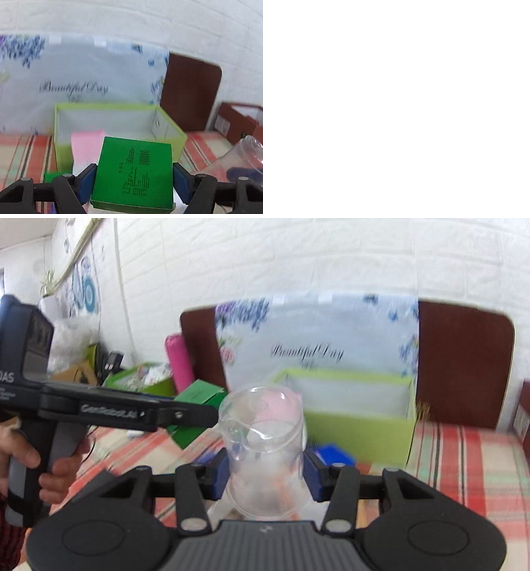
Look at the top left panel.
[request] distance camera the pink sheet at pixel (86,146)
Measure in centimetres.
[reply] 31.2
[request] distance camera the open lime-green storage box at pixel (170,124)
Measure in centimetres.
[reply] 46.7
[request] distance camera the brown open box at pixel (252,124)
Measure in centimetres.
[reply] 50.1
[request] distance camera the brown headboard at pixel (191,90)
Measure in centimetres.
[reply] 56.1
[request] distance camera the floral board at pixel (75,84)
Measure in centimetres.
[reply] 45.1
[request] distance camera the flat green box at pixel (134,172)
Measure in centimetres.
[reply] 12.8
